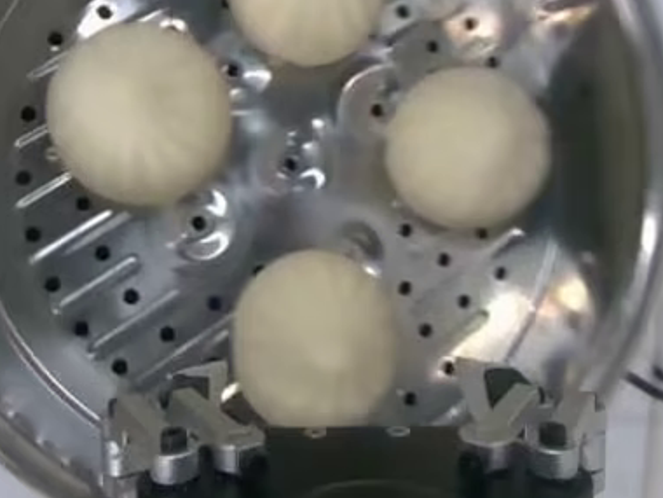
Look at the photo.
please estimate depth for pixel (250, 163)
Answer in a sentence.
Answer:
Pixel (250, 163) is at a depth of 26.8 cm.
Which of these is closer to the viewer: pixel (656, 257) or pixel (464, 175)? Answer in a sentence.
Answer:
Of pixel (656, 257) and pixel (464, 175), nearest the camera position is pixel (656, 257).
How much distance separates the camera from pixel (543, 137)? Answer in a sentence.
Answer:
The camera sees pixel (543, 137) at a depth of 25.0 cm.
